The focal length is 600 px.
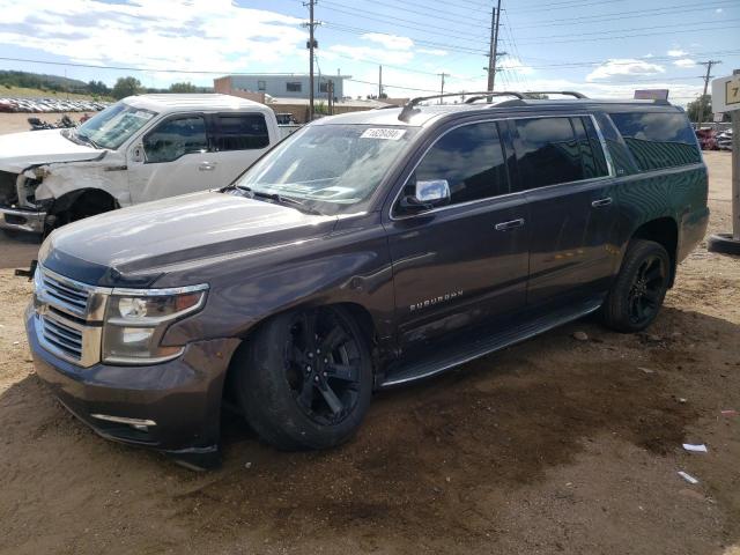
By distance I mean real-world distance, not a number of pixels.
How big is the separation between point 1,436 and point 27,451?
0.85 feet

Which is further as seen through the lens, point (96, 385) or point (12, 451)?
point (12, 451)

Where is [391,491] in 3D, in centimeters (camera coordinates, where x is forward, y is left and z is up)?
(301, -11, -107)

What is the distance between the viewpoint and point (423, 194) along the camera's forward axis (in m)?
3.43

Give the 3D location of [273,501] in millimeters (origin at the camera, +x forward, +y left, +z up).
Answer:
(2924, 470, -1089)

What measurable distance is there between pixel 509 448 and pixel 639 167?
2.88 meters

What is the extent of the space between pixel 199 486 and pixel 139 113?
6.56 metres

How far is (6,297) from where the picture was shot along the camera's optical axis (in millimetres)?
5859

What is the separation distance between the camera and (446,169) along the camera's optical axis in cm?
375

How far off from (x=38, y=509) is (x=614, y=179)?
443 cm

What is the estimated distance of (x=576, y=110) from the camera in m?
4.66

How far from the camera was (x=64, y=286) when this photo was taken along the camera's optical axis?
2.94 meters

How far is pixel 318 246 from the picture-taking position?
123 inches

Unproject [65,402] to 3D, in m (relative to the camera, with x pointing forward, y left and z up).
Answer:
(2.96, 1.50, -0.62)

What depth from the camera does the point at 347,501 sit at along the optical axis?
9.64 ft

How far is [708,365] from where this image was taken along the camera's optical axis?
472 cm

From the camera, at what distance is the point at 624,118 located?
5.03 meters

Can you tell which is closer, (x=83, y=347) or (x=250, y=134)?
(x=83, y=347)

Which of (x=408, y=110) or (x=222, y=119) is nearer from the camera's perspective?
(x=408, y=110)

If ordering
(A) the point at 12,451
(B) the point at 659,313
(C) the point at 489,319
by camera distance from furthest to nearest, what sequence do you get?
(B) the point at 659,313 → (C) the point at 489,319 → (A) the point at 12,451

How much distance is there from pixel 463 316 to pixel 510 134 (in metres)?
1.31

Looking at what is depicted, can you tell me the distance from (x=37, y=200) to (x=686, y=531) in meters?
7.58

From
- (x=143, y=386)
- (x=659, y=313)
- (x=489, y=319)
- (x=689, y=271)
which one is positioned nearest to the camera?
(x=143, y=386)
